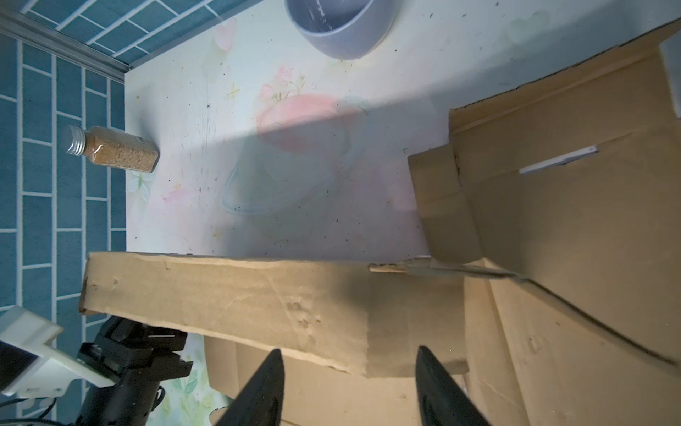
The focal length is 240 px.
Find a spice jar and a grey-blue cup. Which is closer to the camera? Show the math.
Spice jar: at (112, 148), depth ≈ 40.8 cm
Grey-blue cup: at (344, 27), depth ≈ 22.3 cm
Compare the depths: 22.3 < 40.8
Closer: grey-blue cup
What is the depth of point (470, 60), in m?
0.250
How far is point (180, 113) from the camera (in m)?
0.448
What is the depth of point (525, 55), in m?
0.231
